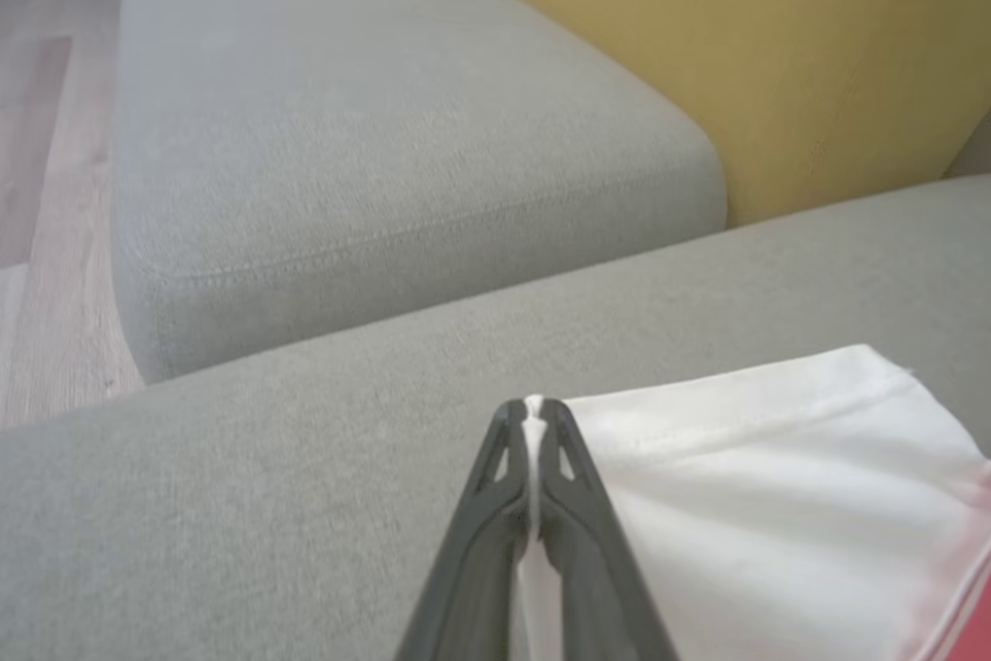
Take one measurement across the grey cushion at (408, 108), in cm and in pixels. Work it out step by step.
Real size ≈ 51.7 cm
Edge pixels: (115, 187), (604, 57)
Apparent size = √((604 - 115)² + (187 - 57)²) = 506 px
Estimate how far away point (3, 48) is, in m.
1.39
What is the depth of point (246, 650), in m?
0.16
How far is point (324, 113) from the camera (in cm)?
42.0
